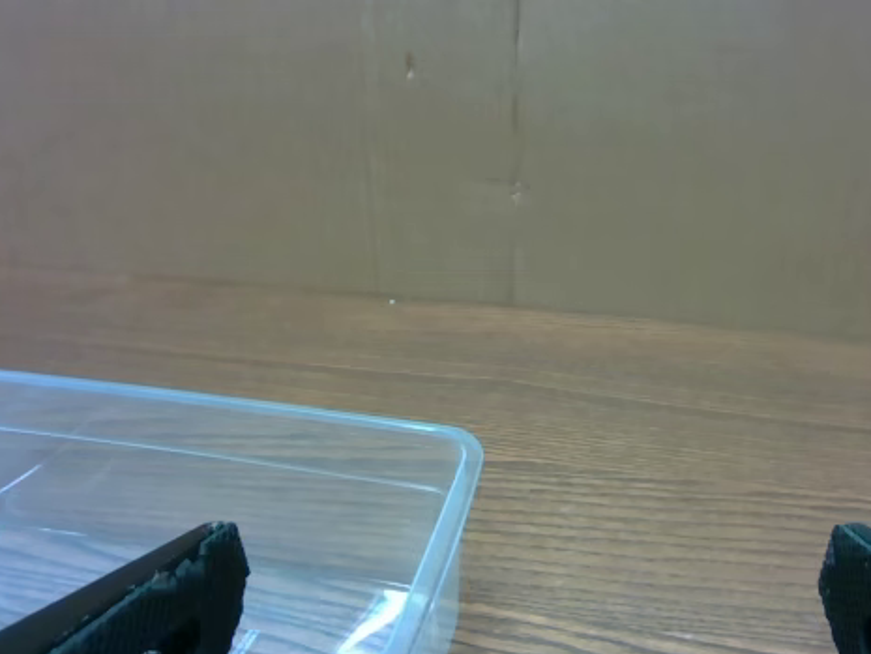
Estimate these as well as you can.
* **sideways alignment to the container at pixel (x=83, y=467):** 23.5 cm left.
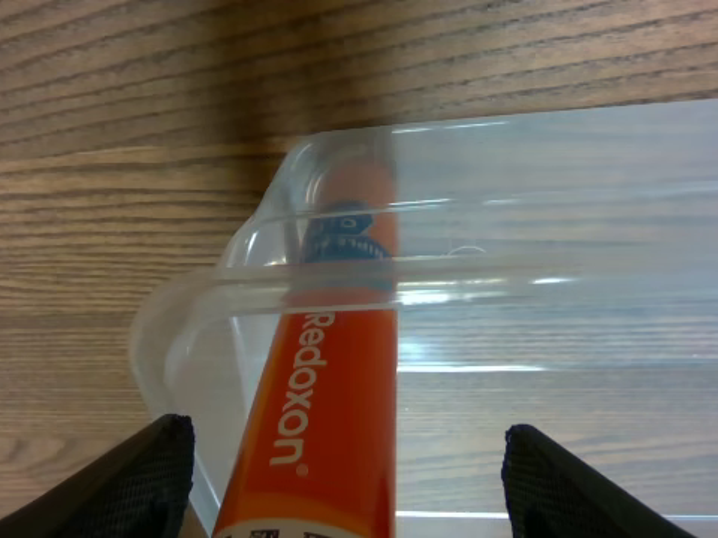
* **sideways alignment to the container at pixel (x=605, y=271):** 10.0 cm right.
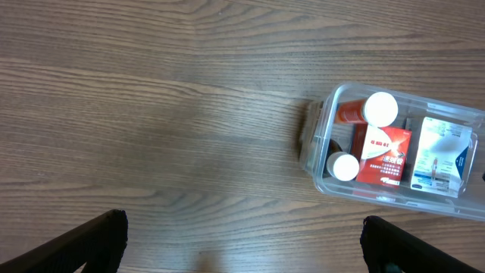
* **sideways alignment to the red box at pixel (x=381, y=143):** 19.7 cm right.
